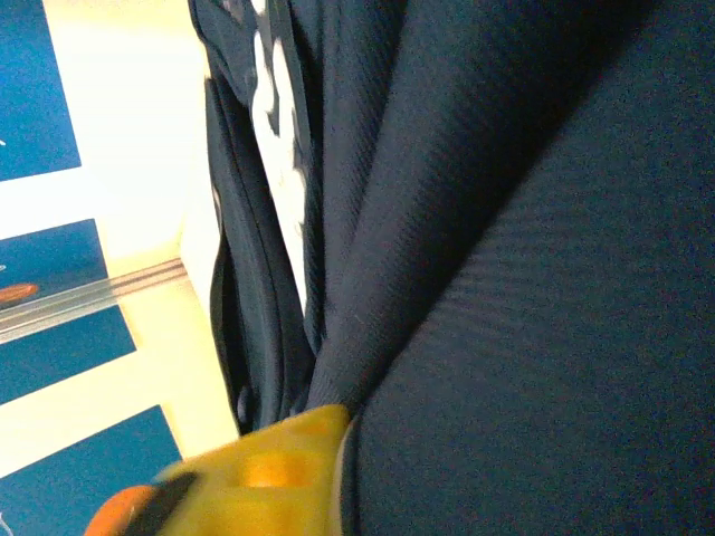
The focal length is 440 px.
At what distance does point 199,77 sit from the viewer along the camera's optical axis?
1.494 ft

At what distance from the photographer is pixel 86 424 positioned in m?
0.745

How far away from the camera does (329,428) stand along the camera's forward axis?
7.9 cm

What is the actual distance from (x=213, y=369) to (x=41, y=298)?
12.71 inches

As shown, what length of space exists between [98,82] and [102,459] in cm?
63.1

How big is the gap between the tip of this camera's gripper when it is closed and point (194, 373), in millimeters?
829

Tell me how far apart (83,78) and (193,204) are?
26.7 centimetres

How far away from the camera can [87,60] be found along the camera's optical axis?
37.6 cm

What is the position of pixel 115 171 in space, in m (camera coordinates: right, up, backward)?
(-0.292, 0.116, -0.533)

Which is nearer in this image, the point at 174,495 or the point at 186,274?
the point at 174,495

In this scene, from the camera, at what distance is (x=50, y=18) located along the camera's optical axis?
0.329 metres

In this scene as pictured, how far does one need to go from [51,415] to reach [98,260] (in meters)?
0.275

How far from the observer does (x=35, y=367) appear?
74.5 cm

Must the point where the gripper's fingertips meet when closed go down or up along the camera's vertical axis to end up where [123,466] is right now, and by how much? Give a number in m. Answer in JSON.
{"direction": "down", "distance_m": 0.310}

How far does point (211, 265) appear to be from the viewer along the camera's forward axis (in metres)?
0.677

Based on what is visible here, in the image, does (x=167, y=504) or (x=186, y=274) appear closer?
(x=167, y=504)

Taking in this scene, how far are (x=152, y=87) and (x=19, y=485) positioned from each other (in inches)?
26.15

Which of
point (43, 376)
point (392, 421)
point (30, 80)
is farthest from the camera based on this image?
point (43, 376)

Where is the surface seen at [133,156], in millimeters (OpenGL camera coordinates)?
(-266, 132, -525)

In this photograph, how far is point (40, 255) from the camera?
0.625m

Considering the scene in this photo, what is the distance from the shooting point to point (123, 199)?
0.598 m

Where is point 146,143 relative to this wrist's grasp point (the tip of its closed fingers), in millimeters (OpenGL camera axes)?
(-245, 179, -418)

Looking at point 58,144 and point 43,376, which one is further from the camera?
point 43,376

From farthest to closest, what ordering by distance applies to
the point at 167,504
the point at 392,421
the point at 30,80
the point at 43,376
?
1. the point at 43,376
2. the point at 30,80
3. the point at 392,421
4. the point at 167,504

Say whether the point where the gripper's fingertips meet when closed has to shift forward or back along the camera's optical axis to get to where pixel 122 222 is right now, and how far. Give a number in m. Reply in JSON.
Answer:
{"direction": "forward", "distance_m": 0.559}

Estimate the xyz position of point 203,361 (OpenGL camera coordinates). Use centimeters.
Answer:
(-29.5, -18.7, -85.8)

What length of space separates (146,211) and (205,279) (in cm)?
14.8
